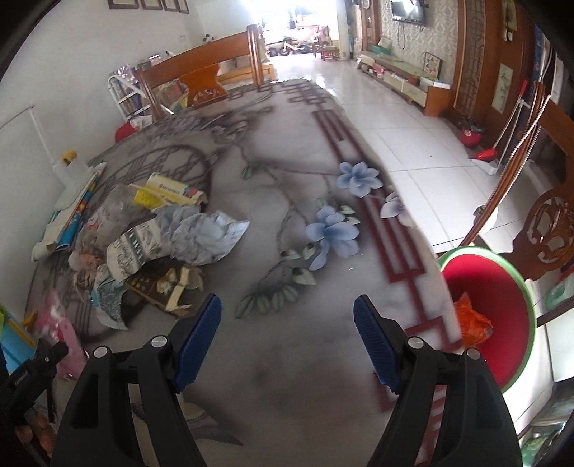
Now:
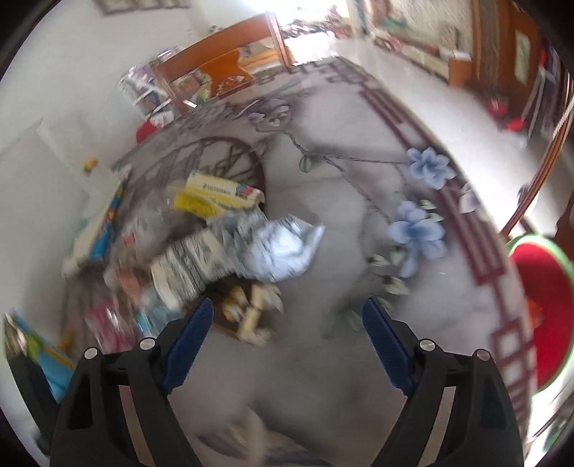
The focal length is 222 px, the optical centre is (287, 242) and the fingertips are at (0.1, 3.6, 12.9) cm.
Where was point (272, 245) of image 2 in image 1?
[198, 233]
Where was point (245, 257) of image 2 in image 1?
[176, 241]
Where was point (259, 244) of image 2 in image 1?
[188, 232]
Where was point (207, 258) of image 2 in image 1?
[149, 240]
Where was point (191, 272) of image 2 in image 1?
[136, 252]
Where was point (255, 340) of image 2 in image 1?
[179, 313]
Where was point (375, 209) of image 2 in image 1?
[295, 212]
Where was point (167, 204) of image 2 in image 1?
[129, 199]
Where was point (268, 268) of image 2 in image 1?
[194, 252]
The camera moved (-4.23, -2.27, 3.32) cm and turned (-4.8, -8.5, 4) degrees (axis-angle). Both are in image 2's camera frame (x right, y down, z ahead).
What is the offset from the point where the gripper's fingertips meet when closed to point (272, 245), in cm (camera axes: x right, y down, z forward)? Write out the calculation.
In image 1: (198, 233)
Lens distortion: too large to triangulate
Depth ≈ 15.8 cm
Right of the camera = (x − centre x) × depth / focal length = (272 − 287) × 15.8 / 222 = -1.1 cm
Down from the camera = (y − centre y) × depth / focal length = (245 − 242) × 15.8 / 222 = 0.2 cm
Offset = (right, down, depth) − fingertips = (-1.1, 0.2, 15.8) − (0.1, 3.6, 12.9) = (-1.2, -3.4, 2.9) cm
Between the fingers? no
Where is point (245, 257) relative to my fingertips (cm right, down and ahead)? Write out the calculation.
In image 1: (176, 241)
Lens distortion: too large to triangulate
Depth ≈ 16.1 cm
Right of the camera = (x − centre x) × depth / focal length = (245 − 287) × 16.1 / 222 = -3.0 cm
Down from the camera = (y − centre y) × depth / focal length = (257 − 242) × 16.1 / 222 = 1.1 cm
Offset = (right, down, depth) − fingertips = (-3.0, 1.1, 16.1) − (0.1, 3.6, 12.9) = (-3.1, -2.5, 3.2) cm
Between the fingers? no
